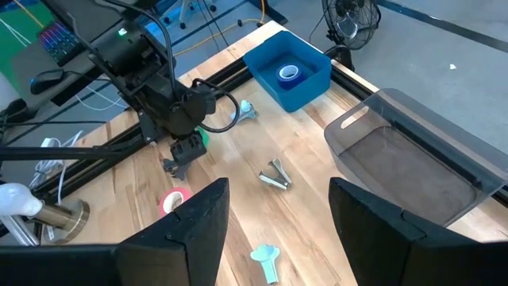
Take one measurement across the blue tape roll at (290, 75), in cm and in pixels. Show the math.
True span ≈ 5.8 cm
Edge pixels: (277, 81), (301, 70)
Span in pixels = √((301 − 277)² + (81 − 70)²) = 26 px
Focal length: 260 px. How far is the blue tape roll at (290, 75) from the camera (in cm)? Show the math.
Distance = focal length × true span / span in pixels = 260 × 5.8 / 26 = 58.0 cm
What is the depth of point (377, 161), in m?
0.426
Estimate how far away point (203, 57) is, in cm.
245.9
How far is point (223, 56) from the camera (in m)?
0.748
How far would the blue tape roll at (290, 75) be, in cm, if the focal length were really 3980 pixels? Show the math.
Distance = focal length × true span / span in pixels = 3980 × 5.8 / 26 = 887.8 cm
